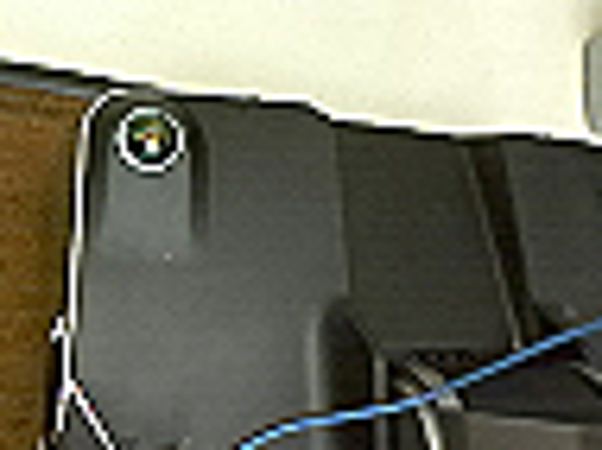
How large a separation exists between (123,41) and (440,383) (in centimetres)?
61.8

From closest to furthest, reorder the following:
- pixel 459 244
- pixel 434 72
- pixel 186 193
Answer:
1. pixel 186 193
2. pixel 459 244
3. pixel 434 72

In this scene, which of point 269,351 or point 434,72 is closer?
point 269,351

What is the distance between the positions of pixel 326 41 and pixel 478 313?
51.7 centimetres

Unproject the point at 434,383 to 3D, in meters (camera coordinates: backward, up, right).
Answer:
(-0.412, -0.112, 0.093)

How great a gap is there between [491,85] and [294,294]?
0.670 meters

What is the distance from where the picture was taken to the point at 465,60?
968mm

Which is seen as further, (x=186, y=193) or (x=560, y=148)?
(x=560, y=148)

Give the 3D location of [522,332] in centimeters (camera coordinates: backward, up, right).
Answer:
(-57.8, -10.5, 21.6)

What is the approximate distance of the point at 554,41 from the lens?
104.9 centimetres

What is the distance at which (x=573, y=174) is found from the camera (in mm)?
646

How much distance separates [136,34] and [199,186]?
407mm

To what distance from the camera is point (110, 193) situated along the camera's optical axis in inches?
17.89

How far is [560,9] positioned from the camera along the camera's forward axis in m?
1.068

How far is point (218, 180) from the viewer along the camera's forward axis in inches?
19.35

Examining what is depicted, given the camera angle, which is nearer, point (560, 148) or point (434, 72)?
point (560, 148)

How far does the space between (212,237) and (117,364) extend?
0.125m

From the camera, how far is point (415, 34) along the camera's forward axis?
0.961 m

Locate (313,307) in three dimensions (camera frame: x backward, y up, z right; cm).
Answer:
(-48.3, -6.9, 1.0)

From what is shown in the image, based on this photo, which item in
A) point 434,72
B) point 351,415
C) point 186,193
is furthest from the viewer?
point 434,72

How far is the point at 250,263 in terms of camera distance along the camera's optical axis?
1.573 ft

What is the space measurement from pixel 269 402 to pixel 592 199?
0.428 meters

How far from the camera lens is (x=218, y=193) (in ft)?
1.604
